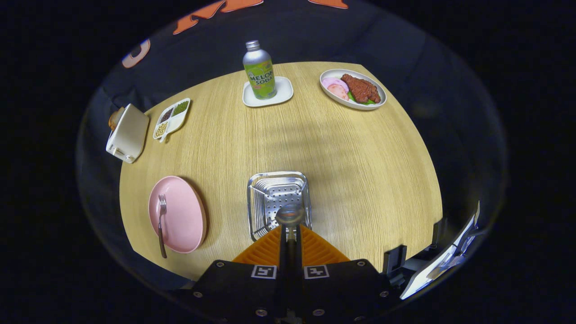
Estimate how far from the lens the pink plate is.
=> The depth at the pink plate is 258 mm.
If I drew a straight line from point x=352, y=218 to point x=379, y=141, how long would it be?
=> From point x=352, y=218 to point x=379, y=141 it is 216 mm.
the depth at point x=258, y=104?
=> The estimated depth of point x=258, y=104 from the camera is 349 mm.
